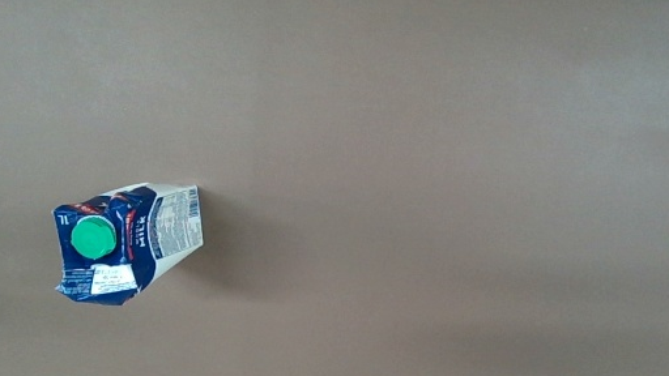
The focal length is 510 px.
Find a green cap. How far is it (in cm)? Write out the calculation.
Pixel: (94, 234)
Endpoints: (71, 237), (115, 237)
Apparent size = 115 − 71 = 44 px
Physical size ≈ 3.4 cm
Depth = focal length × physical size / apparent size = 510 × 3.4 / 44 = 39.4 cm
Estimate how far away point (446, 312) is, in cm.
61.6
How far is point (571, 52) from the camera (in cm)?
56.2
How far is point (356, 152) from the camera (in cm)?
57.9
